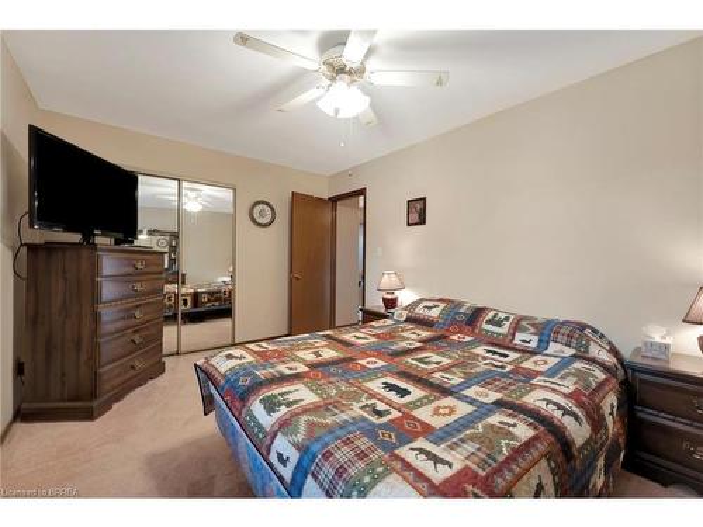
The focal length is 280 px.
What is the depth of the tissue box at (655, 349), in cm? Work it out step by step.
Endpoints: (641, 347), (670, 352)
Physical span ~ 16.0 cm
Apparent span = sqrt((670 - 641)**2 + (352 - 347)**2) = 29 px
Depth = focal length * physical span / apparent span = 280 * 16.0 / 29 = 154.5 cm
